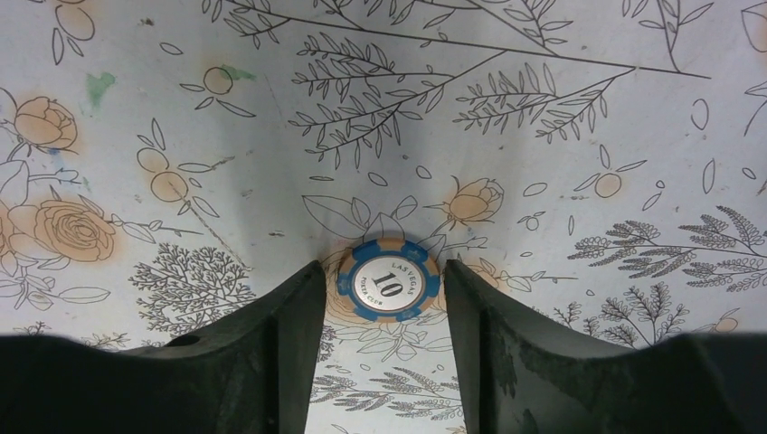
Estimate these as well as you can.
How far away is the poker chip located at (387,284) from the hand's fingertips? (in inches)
0.2
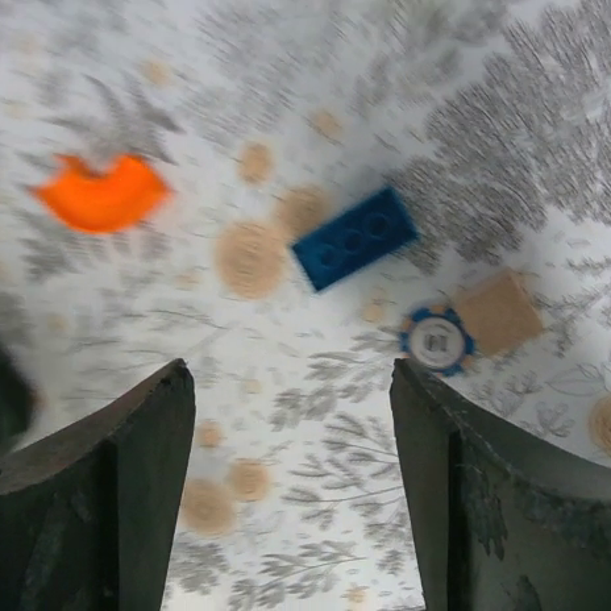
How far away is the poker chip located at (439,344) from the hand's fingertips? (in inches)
6.9
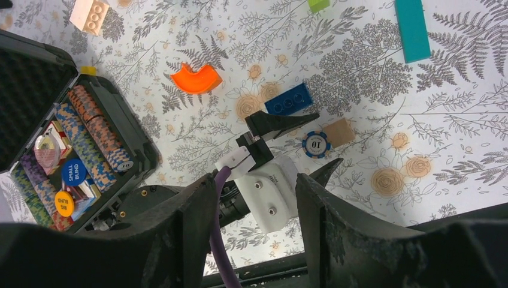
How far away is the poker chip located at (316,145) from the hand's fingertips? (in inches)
9.2
